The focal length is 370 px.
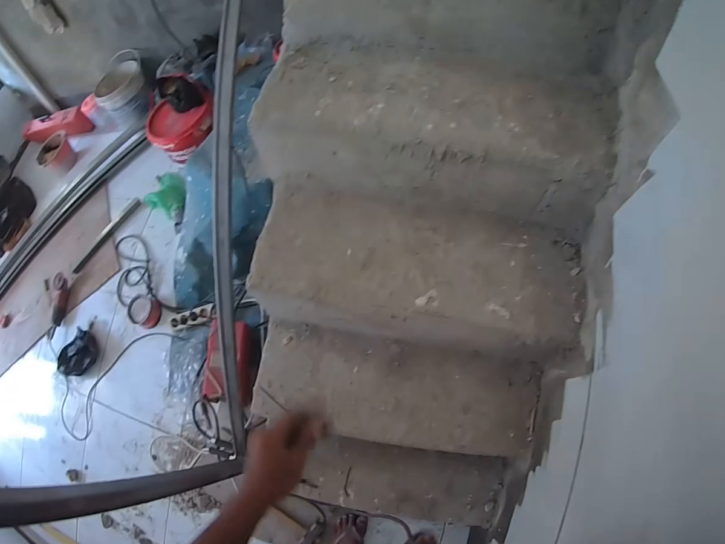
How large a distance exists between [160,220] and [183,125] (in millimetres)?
491

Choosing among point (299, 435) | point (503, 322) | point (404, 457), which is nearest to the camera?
point (299, 435)

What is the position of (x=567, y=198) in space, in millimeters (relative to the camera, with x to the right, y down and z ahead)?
(422, -149, 670)

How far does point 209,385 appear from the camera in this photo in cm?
106.7

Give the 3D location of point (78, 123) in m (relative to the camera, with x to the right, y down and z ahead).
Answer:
(-1.891, -1.013, 1.811)

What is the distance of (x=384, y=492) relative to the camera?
0.960 m

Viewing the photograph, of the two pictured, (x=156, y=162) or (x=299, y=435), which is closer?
(x=299, y=435)

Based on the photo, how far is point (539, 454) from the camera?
0.722 metres

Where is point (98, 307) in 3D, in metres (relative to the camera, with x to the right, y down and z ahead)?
(-1.217, 0.166, 1.403)

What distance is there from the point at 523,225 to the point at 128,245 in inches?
64.97

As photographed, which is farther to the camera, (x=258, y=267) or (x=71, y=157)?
(x=71, y=157)

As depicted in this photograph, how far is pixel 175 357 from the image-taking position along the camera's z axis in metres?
1.286

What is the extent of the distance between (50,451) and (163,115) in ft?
5.563

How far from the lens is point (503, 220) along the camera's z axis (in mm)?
798

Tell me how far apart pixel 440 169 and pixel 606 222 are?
13.65 inches

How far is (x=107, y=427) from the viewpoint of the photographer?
47.22 inches

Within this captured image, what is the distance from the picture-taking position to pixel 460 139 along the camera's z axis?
61.5 centimetres

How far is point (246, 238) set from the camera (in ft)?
3.945

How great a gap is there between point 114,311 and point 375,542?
144.7 centimetres

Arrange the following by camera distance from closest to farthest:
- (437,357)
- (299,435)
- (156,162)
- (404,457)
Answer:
(299,435), (437,357), (404,457), (156,162)

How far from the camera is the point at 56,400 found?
1247mm

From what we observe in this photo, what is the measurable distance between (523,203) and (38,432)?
2246 mm
